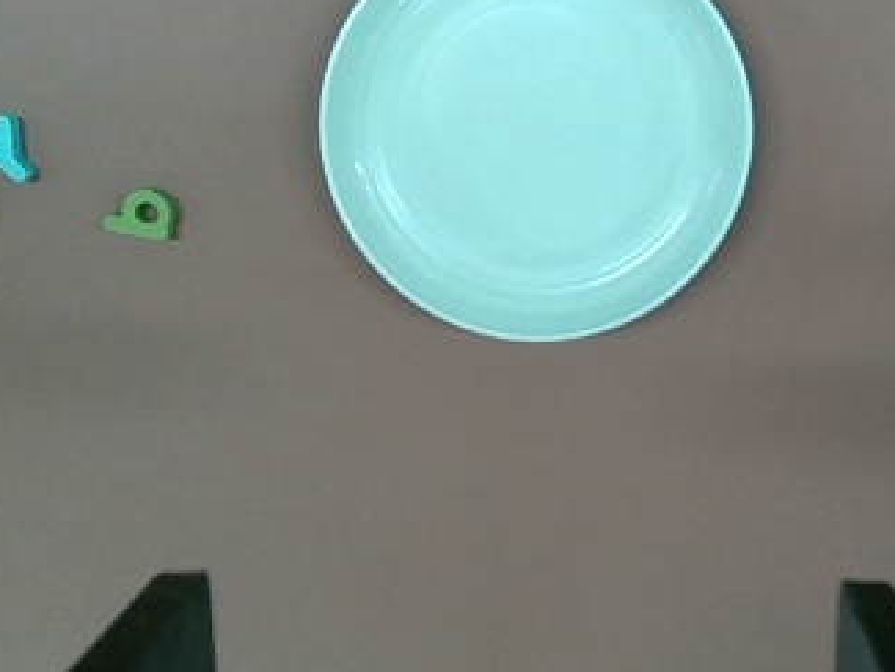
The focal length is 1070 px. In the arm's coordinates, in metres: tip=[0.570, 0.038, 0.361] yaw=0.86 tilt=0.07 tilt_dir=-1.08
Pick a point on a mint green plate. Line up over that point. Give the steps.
Mint green plate: at (538, 89)
Going straight down, the gripper lands at: (594, 203)
Error right in the picture ≈ -0.025 m
Error up in the picture ≈ 0.055 m
Picture right, in the arm's axes = (cos(yaw), sin(yaw)) = (cos(0.86), sin(0.86)) = (0.652, 0.758)
Picture up, in the arm's axes = (-sin(yaw), cos(yaw)) = (-0.758, 0.652)
Move = error right * picture right + error up * picture up = -0.025 * (0.652, 0.758) + 0.055 * (-0.758, 0.652) = (-0.058, 0.017) m
New position = tip + move = (0.570, 0.038) + (-0.058, 0.017) = (0.512, 0.055) m
Distance to move = sqrt((-0.058)^2 + 0.017^2) = 0.060 m
Lined up before moving (within 0.02 m)? 0.060 >= 0.02, so no
